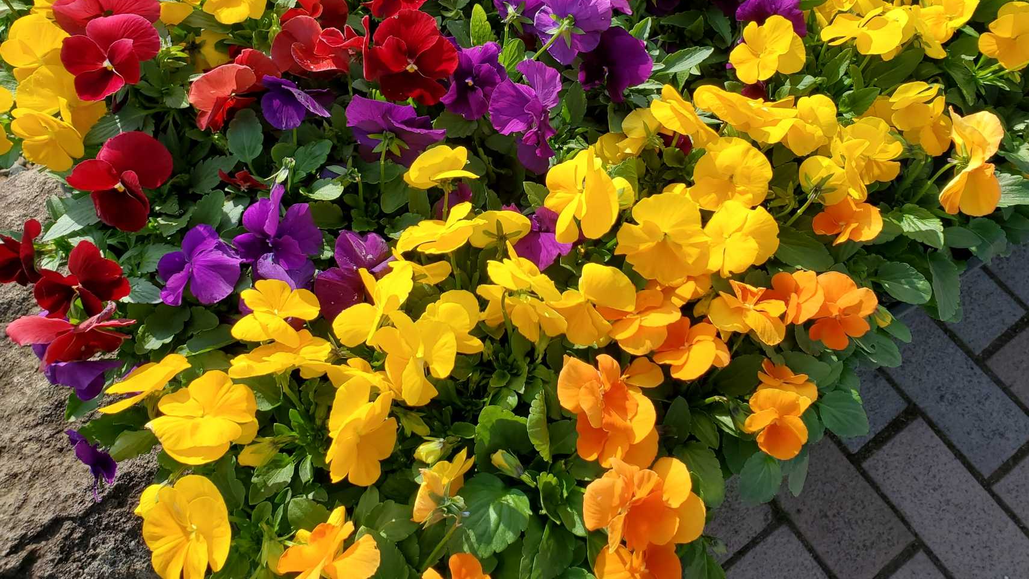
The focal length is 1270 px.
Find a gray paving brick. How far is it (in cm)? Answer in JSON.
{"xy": [960, 396], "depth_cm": 99.9}
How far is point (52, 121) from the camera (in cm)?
66.7
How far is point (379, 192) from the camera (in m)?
0.738
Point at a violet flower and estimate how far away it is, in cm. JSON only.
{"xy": [528, 112], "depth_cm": 70.4}
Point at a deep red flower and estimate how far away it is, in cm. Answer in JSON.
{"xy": [70, 335], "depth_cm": 63.5}
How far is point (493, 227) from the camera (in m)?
0.687
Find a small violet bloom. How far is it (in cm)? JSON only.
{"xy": [199, 268], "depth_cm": 66.2}
